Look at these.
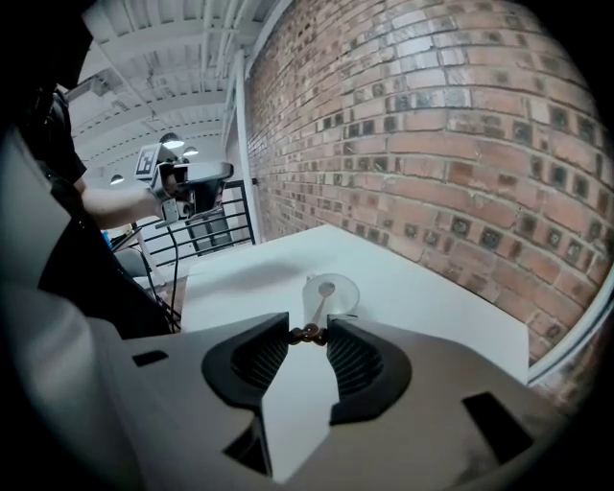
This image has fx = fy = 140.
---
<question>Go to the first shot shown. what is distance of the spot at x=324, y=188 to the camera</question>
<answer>around 659 millimeters</answer>
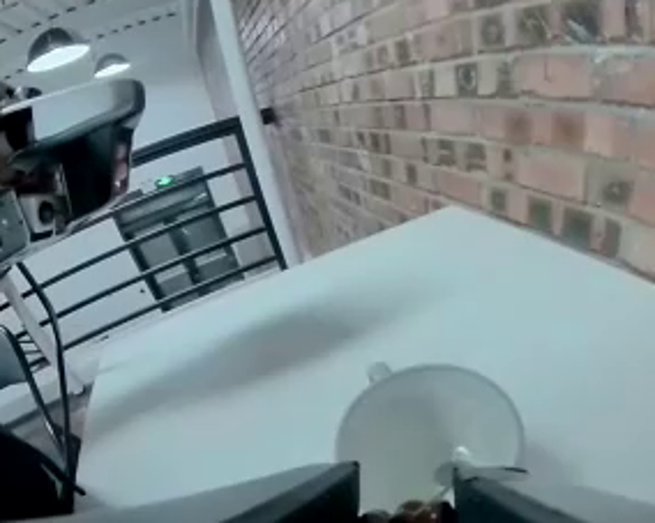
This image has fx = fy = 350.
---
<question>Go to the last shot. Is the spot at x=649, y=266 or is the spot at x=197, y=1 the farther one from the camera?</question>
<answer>the spot at x=197, y=1</answer>
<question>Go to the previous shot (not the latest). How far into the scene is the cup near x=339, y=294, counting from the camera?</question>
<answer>around 193 millimeters</answer>
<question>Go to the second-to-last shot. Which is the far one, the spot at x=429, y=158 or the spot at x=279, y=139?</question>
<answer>the spot at x=279, y=139</answer>
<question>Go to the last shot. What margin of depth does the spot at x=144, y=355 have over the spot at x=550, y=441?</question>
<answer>around 245 millimeters</answer>
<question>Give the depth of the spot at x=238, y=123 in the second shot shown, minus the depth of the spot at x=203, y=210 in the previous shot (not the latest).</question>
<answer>1437 millimeters</answer>
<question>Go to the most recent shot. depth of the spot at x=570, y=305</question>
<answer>around 293 millimeters</answer>
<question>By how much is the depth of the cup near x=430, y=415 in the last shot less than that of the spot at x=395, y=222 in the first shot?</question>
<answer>261 millimeters</answer>
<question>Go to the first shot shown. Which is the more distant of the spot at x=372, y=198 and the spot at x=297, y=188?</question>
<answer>the spot at x=297, y=188</answer>
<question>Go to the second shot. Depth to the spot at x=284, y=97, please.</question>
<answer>around 1464 millimeters</answer>
